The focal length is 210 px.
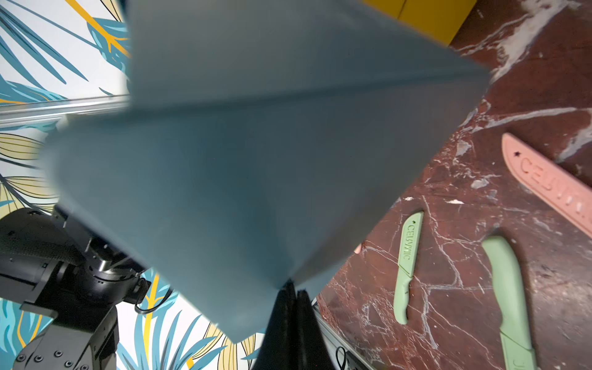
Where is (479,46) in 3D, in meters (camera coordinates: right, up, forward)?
(0.145, 0.097, 0.159)

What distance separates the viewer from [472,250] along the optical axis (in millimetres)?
198

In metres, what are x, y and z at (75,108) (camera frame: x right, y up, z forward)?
(-0.575, 0.182, 0.553)

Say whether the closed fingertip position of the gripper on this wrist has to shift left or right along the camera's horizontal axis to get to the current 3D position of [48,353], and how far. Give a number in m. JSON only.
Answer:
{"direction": "left", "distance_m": 0.221}

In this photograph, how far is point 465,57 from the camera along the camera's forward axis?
16.9 cm

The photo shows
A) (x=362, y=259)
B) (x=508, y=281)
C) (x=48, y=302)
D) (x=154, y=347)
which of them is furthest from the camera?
(x=154, y=347)

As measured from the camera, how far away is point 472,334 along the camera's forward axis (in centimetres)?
21.7

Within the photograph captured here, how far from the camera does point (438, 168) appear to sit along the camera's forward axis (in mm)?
209

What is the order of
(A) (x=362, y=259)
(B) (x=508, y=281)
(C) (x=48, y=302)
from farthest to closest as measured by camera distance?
(A) (x=362, y=259) > (C) (x=48, y=302) > (B) (x=508, y=281)

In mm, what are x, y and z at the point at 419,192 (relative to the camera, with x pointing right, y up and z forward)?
(146, -11, 234)

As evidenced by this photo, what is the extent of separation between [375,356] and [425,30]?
48.8 cm

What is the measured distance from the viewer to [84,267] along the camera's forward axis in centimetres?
20.3

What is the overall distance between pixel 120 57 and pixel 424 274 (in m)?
0.706

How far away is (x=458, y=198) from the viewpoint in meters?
0.198

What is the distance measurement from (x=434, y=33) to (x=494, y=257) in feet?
0.580

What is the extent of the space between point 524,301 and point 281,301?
21.4 cm

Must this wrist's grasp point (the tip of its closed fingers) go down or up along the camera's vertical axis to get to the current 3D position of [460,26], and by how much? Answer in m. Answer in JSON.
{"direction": "up", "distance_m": 0.167}

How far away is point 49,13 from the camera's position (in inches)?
14.20

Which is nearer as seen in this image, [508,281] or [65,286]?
[508,281]

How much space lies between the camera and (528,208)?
0.512 ft

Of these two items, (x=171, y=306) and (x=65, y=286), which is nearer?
(x=65, y=286)

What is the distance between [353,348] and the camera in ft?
1.556

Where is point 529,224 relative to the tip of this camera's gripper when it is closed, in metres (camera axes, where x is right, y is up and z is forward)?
(0.181, 0.021, 0.062)

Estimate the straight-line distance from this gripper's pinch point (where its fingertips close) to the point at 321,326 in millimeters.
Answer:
661

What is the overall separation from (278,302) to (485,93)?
204 mm

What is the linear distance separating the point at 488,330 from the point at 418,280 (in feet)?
0.232

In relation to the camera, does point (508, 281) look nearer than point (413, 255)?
Yes
